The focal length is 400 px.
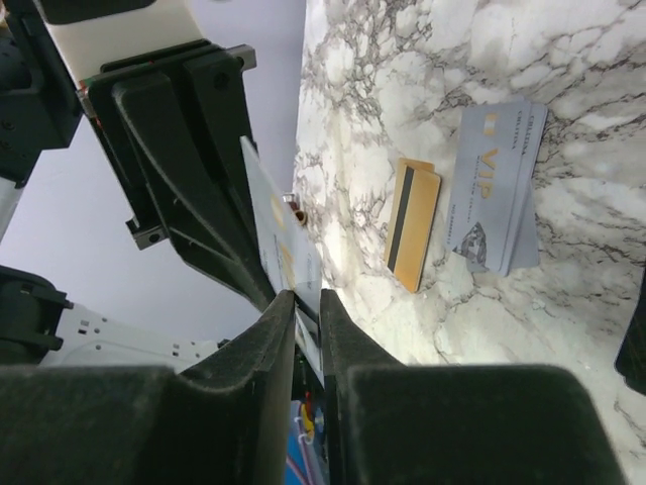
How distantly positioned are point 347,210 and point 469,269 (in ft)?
0.72

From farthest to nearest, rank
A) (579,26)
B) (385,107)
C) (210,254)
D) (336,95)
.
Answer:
(336,95) > (385,107) > (210,254) > (579,26)

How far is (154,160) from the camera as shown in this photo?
16.1cm

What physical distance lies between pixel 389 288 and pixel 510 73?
0.19m

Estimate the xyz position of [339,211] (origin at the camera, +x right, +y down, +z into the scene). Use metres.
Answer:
(0.016, -0.039, 0.466)

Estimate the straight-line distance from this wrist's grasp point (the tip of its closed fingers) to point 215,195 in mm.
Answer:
64

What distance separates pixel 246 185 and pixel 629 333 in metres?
0.16

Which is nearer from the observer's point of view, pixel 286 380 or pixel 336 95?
pixel 286 380

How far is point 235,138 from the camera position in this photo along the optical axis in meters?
0.17

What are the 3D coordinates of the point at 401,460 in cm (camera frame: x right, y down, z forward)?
(0.6, 1.7, 3.2)

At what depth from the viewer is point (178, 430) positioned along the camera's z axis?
4.5 centimetres

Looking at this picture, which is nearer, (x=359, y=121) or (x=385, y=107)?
(x=385, y=107)

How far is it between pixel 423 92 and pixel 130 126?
0.677 ft

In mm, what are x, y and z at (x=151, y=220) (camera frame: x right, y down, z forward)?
(-94, -13, 215)

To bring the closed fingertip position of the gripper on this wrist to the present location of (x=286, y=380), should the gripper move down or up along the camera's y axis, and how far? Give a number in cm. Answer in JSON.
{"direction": "down", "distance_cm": 2.4}

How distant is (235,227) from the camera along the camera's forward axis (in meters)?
0.18

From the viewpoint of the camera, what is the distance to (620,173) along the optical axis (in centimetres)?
14.7

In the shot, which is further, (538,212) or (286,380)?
(538,212)

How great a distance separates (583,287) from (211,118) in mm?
170

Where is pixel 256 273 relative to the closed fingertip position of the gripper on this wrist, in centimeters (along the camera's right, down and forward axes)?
(-2.5, -0.7, 3.2)

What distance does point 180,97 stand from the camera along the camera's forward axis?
16.3cm

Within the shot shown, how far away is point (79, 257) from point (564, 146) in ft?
2.56

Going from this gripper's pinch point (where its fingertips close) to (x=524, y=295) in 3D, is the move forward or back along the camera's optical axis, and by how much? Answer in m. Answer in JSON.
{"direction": "forward", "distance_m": 0.044}

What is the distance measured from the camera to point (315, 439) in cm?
54.6

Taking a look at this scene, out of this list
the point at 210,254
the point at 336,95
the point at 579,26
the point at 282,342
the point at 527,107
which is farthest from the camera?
the point at 336,95

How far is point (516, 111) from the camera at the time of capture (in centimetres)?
19.5

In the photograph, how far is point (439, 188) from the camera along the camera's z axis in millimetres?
263
